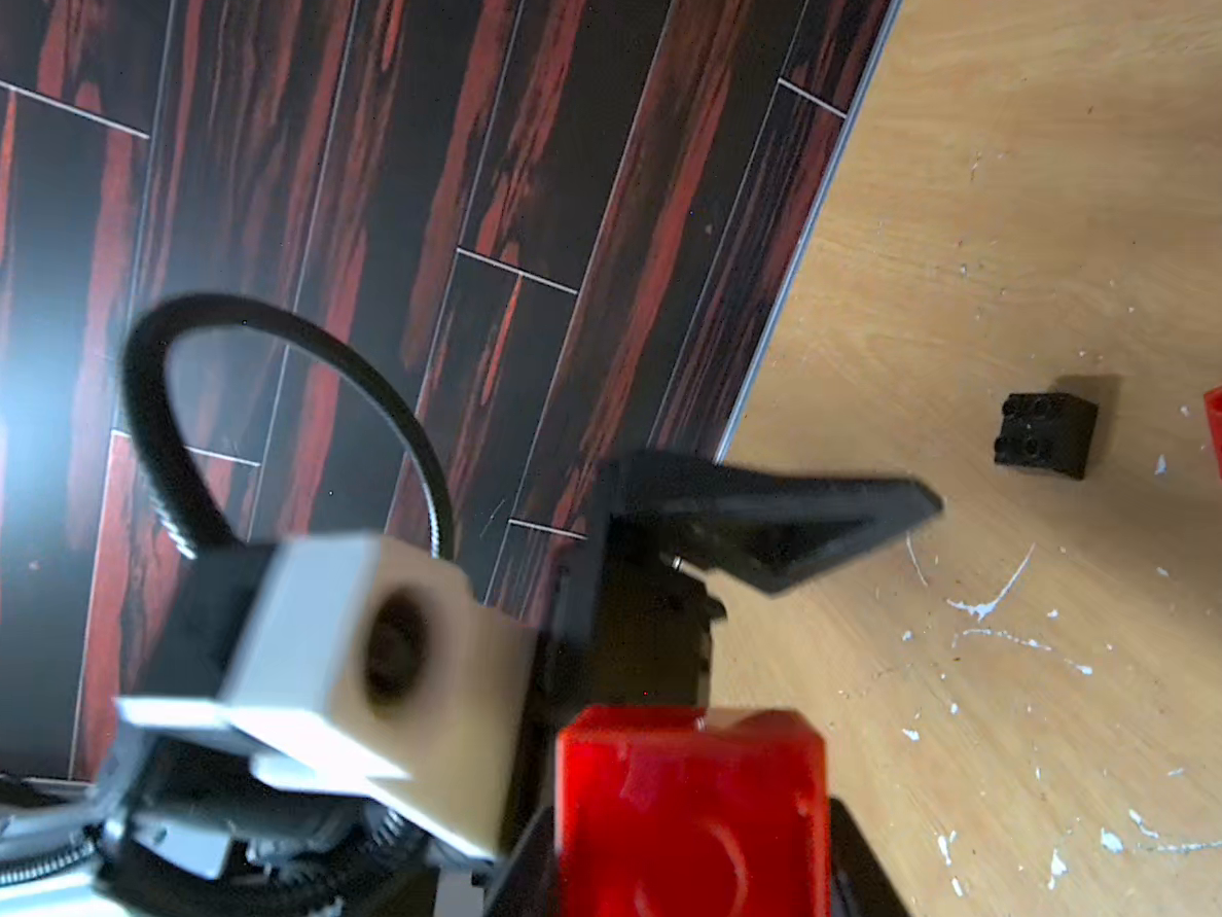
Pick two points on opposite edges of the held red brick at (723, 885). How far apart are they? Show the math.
Physical size ≈ 3.0 cm
Edge pixels: (560, 883), (830, 887)
Size in pixels = √((830 - 560)² + (887 - 883)²) = 270 px
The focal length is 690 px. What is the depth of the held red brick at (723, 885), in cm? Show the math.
Distance from the camera = focal length × physical size / size in pixels = 690 × 3.0 / 270 = 7.7 cm
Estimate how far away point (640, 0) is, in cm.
56.4
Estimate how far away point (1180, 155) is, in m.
0.289
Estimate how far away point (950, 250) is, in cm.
40.7
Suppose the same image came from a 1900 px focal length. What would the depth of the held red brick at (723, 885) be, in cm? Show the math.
Distance from the camera = focal length × physical size / size in pixels = 1900 × 3.0 / 270 = 21.1 cm
